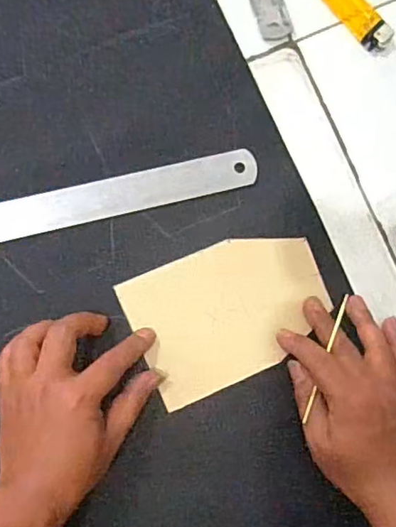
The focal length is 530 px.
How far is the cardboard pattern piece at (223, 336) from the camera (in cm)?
43.4
